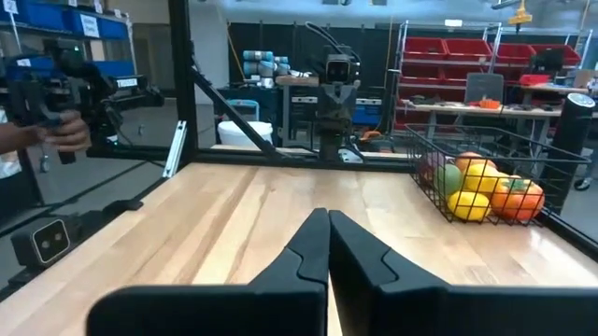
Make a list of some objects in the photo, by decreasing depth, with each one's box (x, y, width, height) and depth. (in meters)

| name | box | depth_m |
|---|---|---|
| red storage bin | [401, 64, 43, 21] | 4.062 |
| red storage bin | [404, 37, 44, 23] | 4.041 |
| blue storage bin | [98, 18, 30, 21] | 3.983 |
| metal shelving rack | [389, 21, 204, 109] | 3.964 |
| red storage bin | [443, 66, 41, 21] | 3.929 |
| red storage bin | [445, 39, 46, 24] | 3.901 |
| red storage bin | [496, 43, 39, 21] | 3.778 |
| red storage bin | [493, 67, 32, 18] | 3.763 |
| red storage bin | [531, 44, 50, 22] | 3.664 |
| white bucket | [218, 121, 55, 26] | 2.419 |
| orange tomato | [455, 152, 41, 21] | 0.542 |
| green avocado | [434, 164, 29, 32] | 0.531 |
| yellow lemon | [447, 191, 44, 30] | 0.506 |
| orange tomato | [491, 175, 54, 46] | 0.499 |

